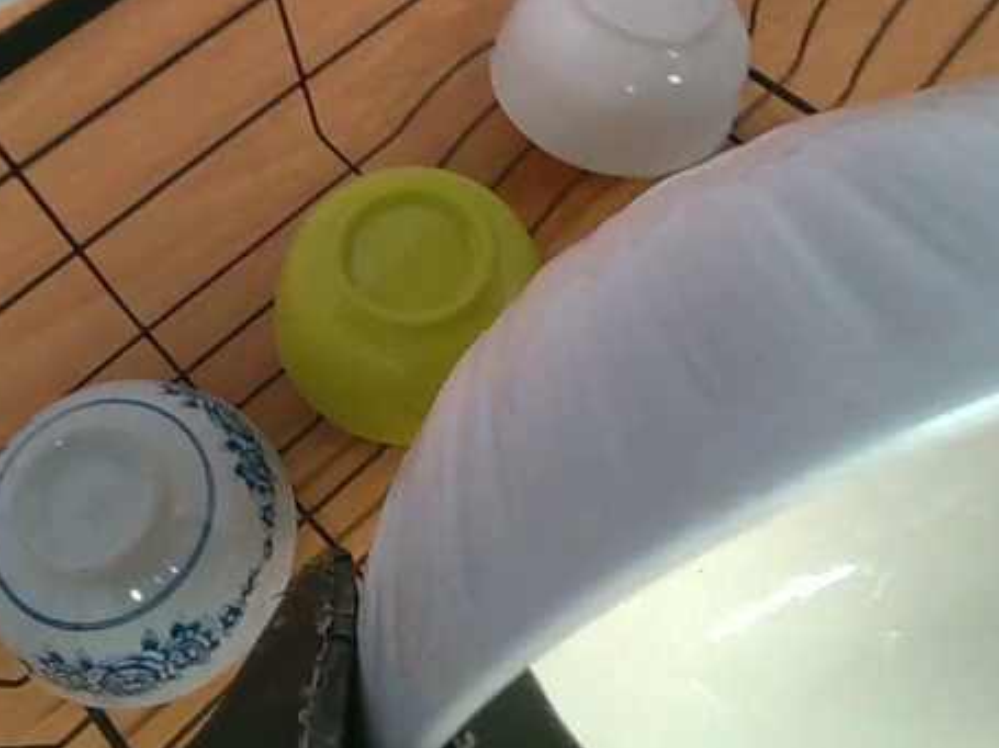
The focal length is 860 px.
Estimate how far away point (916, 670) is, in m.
0.139
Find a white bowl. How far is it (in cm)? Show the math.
Pixel: (135, 534)
Opposite edges: (17, 658), (251, 423)
Apparent size = sqrt((251 - 17)**2 + (658 - 423)**2) = 332 px
Real size ~ 10.7 cm
Distance = focal length * real size / apparent size = 860 * 10.7 / 332 = 27.7 cm
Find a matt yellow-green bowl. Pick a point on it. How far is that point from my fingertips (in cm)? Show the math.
Where the fingertips would meet: pixel (385, 607), depth ~ 9.5 cm
Matt yellow-green bowl: pixel (413, 255), depth ~ 31.0 cm
Ahead = object depth - fingertip depth = 31.0 - 9.5 = 21.5 cm
Right of the fingertips ~ 1.2 cm
Down from the fingertips ~ -5.1 cm
Total distance = sqrt(ahead**2 + right**2 + down**2) = sqrt(21.5**2 + 1.2**2 + (-5.1)**2) = 22.1 cm
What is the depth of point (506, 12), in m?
0.454
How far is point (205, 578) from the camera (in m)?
0.274
